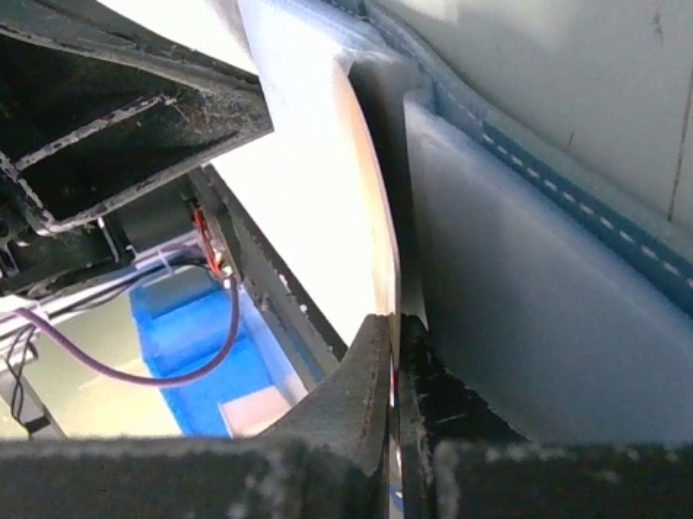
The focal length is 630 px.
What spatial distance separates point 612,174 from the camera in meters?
0.074

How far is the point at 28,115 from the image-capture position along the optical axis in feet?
0.646

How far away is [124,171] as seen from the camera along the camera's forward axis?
0.204 metres

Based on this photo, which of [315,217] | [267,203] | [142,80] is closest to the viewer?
[142,80]

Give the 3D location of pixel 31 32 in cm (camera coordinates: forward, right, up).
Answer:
(17.6, -8.5, 6.2)

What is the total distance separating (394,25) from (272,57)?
0.049 m

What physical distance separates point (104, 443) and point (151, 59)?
167 mm

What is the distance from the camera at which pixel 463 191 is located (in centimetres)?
10.0

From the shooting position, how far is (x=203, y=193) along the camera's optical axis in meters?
0.468

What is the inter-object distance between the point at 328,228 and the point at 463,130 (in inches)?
4.25

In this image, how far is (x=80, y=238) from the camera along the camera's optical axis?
0.465 metres

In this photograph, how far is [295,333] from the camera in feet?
1.254

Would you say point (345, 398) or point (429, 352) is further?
point (429, 352)

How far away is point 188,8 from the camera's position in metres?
0.265

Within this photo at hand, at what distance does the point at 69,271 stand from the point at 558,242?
1.428 feet

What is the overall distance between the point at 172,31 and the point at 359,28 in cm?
23.5

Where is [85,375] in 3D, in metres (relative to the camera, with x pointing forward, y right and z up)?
(0.917, -0.366, -0.164)

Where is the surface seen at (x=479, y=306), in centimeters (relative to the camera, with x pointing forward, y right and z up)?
(11.2, 2.4, -0.9)

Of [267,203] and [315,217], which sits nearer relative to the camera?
[315,217]

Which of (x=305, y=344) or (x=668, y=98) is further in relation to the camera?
(x=305, y=344)

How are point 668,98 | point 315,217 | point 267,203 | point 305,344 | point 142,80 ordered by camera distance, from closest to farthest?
point 668,98 < point 142,80 < point 315,217 < point 267,203 < point 305,344

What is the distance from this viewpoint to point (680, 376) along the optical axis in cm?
7.0

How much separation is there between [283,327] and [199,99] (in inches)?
9.17
